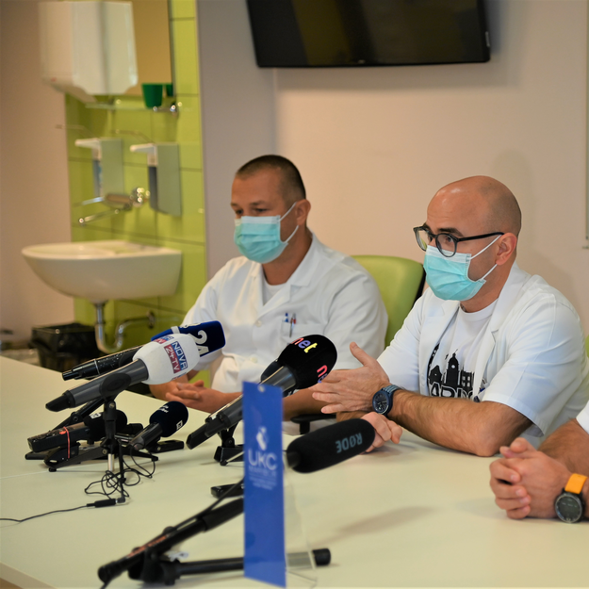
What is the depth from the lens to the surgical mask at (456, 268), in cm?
377.7
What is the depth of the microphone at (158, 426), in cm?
376.0
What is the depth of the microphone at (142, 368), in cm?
360.0
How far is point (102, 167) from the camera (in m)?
7.03
